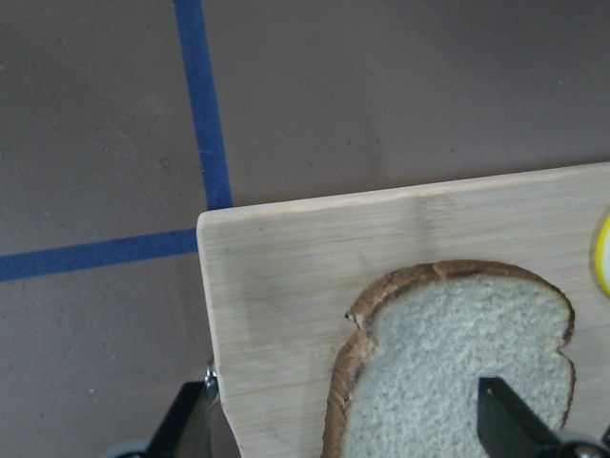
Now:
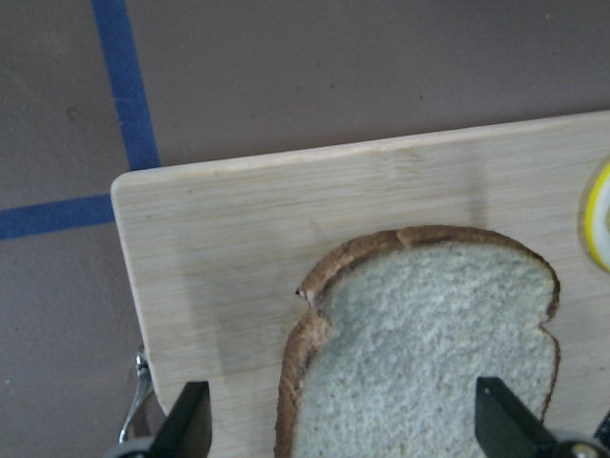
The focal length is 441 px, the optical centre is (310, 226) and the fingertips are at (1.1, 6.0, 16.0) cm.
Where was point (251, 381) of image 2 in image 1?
[303, 394]
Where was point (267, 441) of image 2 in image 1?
[315, 449]
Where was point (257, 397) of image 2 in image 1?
[308, 408]
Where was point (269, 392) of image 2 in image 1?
[318, 404]
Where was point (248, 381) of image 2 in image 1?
[301, 393]
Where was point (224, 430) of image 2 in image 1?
[278, 438]
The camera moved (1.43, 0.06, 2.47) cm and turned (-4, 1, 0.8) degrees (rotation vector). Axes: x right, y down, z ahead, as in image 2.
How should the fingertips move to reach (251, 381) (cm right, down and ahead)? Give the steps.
Same point in image 1: (303, 394)
Lens distortion: small
With the camera's turn undone = (303, 394) rotated by (4, -1, -0.8) degrees = (298, 360)
Disparity in x = 298 - 251 = 47 px
Pixels from centre = 298 - 310 = -12 px
Depth = (focal length * move right - pixels from centre * move ahead) / disparity = (441 * 1.43 - (-12) * 2.47) / 47 = (630.63 - (-29.64)) / 47 = 660.27 / 47 = 14.0 cm
Right of the camera = (x - centre x) * depth / focal length = (251 - 310) * 14.0 / 441 = -1.9 cm
Down from the camera = (y - centre y) * depth / focal length = (381 - 226) * 14.0 / 441 = 4.9 cm
From the fingertips = (right, down, depth) - fingertips = (-1.9, 4.9, 14.0) - (1.1, 6.0, 16.0) = (-3.0, -1.1, -2.0) cm
Between the fingers? maybe
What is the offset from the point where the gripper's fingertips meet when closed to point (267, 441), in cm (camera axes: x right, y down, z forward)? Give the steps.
Same point in image 1: (315, 449)
Lens distortion: small
With the camera's turn undone = (315, 449) rotated by (4, -1, -0.8) degrees = (310, 412)
Disparity in x = 310 - 267 = 43 px
Pixels from centre = 310 - 310 = 0 px
Depth = (focal length * move right - pixels from centre * move ahead) / disparity = (441 * 1.43 - 0 * 2.47) / 43 = (630.63 - 0) / 43 = 630.63 / 43 = 14.7 cm
Right of the camera = (x - centre x) * depth / focal length = (267 - 310) * 14.7 / 441 = -1.4 cm
Down from the camera = (y - centre y) * depth / focal length = (441 - 226) * 14.7 / 441 = 7.2 cm
From the fingertips = (right, down, depth) - fingertips = (-1.4, 7.2, 14.7) - (1.1, 6.0, 16.0) = (-2.5, 1.2, -1.3) cm
Between the fingers? maybe
